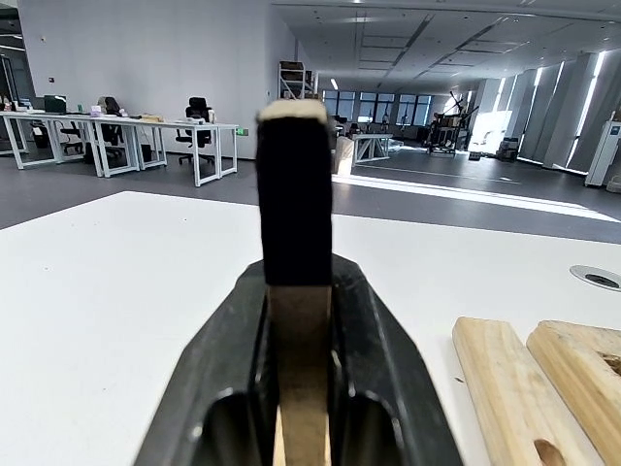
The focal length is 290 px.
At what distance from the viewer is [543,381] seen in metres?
0.157

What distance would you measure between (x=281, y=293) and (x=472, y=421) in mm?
144

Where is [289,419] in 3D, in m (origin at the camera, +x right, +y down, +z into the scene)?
(-0.005, 0.043, 0.074)

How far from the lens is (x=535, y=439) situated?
127 millimetres

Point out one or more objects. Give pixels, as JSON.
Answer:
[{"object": "thin black-tipped crossbar", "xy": [296, 194]}]

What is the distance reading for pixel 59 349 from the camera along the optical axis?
18.0 centimetres

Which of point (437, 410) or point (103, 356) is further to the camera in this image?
point (103, 356)

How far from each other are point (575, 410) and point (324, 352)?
0.590 ft

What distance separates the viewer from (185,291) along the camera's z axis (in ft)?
0.777

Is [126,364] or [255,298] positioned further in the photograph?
[126,364]

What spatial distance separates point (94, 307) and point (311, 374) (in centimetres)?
21.6

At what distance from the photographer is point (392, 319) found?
67 millimetres

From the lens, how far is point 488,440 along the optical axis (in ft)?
0.444

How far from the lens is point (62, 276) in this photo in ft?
0.812

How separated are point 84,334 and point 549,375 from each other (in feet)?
0.973

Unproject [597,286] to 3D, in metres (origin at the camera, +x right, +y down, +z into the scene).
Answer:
(0.283, 0.038, 0.288)

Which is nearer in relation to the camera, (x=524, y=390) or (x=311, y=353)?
(x=311, y=353)

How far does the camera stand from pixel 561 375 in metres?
0.176
